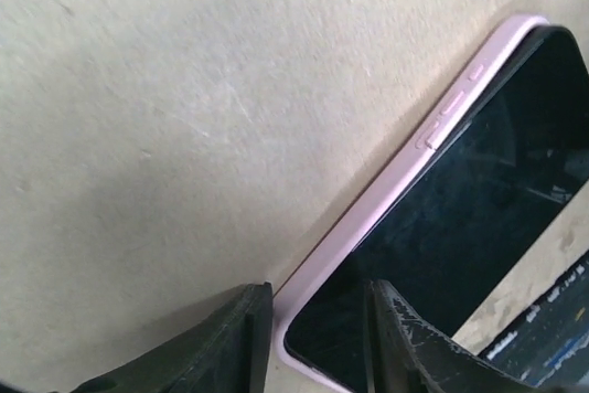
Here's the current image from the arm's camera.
Along the approach direction, how far is the black phone past the fingertips in centimeters? 5.9
Lateral offset direction of the black phone relative to the TCP: left or right? right
Determine the left-right offset of the pink phone case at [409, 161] from the fingertips. Give it in centimeters. Use signs: + is right. 3.0
How much does the wrist need to advance for the fingertips to be even with the pink phone case in centimeters? 3.8
